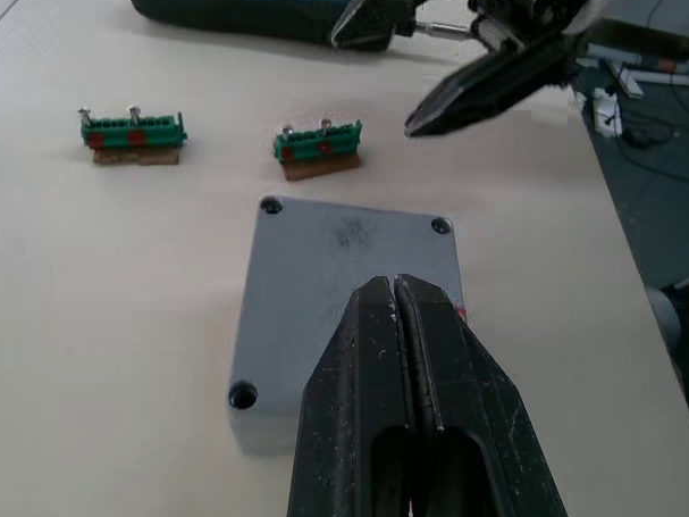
Input: The surface at (300, 313) is how far from the camera? No need to be exact.
Output: about 0.14 metres
Input: The surface at (267, 459) is how far from the camera? No need to be exact.
Output: about 0.16 metres
Input: The loose lid at (350, 268) is how far from the camera? No need to be exact.
Output: about 0.15 metres
